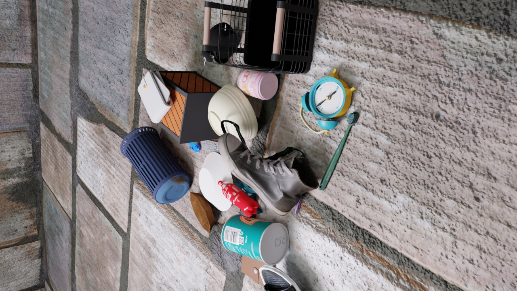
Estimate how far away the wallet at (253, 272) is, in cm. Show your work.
Edge pixels: (242, 256), (267, 264)
Real size ~ 7.1 cm
Size in the image = sqrt((267 - 242)**2 + (264 - 256)**2) = 26 px
Focal length ~ 370 px
Depth = focal length * real size / size in the image = 370 * 7.1 / 26 = 101.0 cm
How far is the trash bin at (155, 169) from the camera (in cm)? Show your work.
Edge pixels: (131, 131), (180, 198)
Real size ~ 27.3 cm
Size in the image = sqrt((180 - 131)**2 + (198 - 131)**2) = 83 px
Depth = focal length * real size / size in the image = 370 * 27.3 / 83 = 121.7 cm
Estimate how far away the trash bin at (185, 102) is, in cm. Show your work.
Edge pixels: (187, 71), (187, 143)
Real size ~ 20.1 cm
Size in the image = 143 - 71 = 72 px
Depth = focal length * real size / size in the image = 370 * 20.1 / 72 = 103.3 cm
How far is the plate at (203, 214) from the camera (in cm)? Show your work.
Edge pixels: (192, 192), (209, 232)
Real size ~ 13.3 cm
Size in the image = sqrt((209 - 192)**2 + (232 - 192)**2) = 43 px
Depth = focal length * real size / size in the image = 370 * 13.3 / 43 = 114.4 cm
